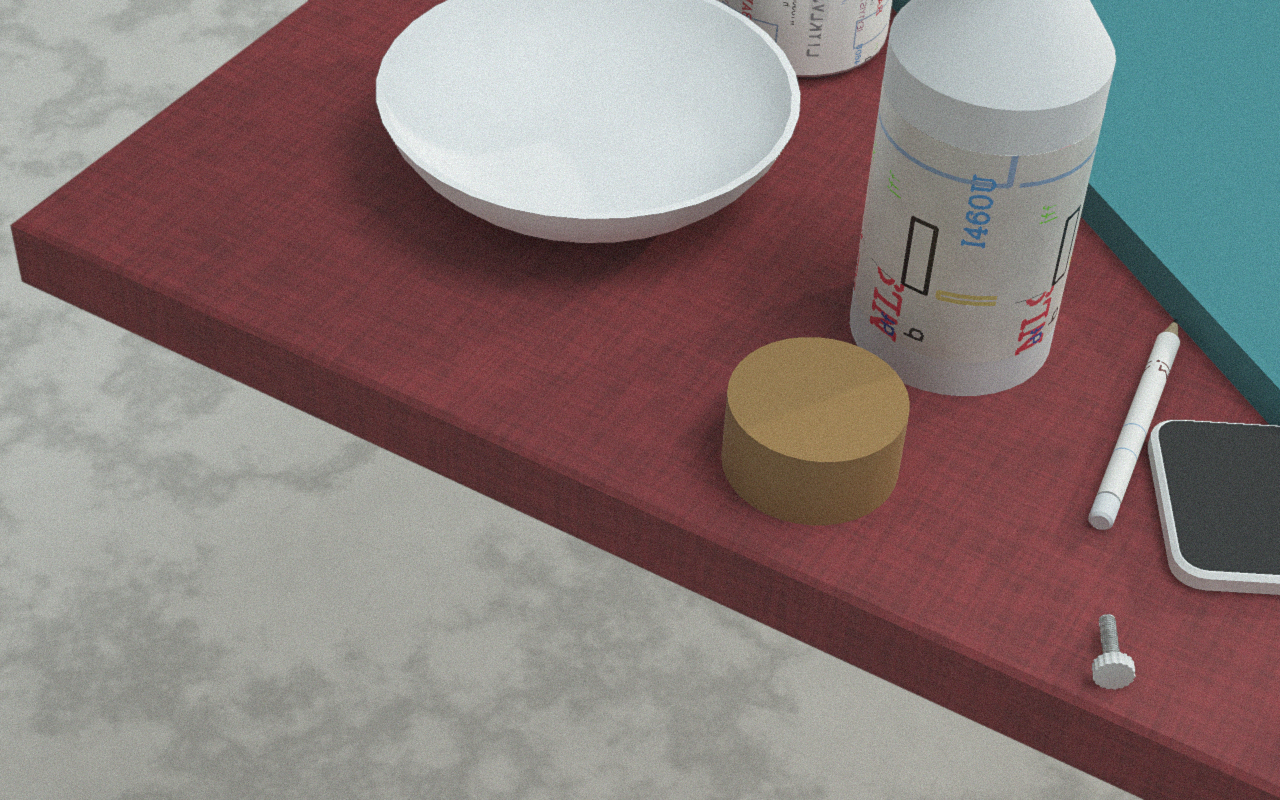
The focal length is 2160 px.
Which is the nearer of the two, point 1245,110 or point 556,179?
point 556,179

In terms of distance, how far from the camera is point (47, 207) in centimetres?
76.5

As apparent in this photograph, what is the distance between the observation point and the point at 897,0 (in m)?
0.876

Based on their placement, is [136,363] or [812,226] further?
[136,363]

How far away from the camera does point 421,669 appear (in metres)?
1.431

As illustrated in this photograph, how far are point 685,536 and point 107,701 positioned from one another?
832 millimetres

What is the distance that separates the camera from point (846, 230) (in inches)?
30.45

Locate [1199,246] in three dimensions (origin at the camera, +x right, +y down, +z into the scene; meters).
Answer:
(0.200, -0.055, 0.770)

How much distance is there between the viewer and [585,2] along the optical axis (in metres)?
0.824

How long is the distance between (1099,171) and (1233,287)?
7.5 cm

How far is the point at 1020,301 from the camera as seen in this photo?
68.7 cm

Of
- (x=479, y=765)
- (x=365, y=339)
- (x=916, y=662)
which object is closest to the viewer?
(x=916, y=662)

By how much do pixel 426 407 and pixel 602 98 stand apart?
6.97 inches

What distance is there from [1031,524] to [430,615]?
846mm

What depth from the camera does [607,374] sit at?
0.713m

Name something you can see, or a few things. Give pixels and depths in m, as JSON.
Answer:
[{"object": "pen", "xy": [1134, 429], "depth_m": 0.692}, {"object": "bowl", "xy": [588, 111], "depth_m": 0.813}]

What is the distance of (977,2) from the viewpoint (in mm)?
632

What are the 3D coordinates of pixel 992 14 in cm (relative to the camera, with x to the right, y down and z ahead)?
(10.3, -11.3, 63.0)
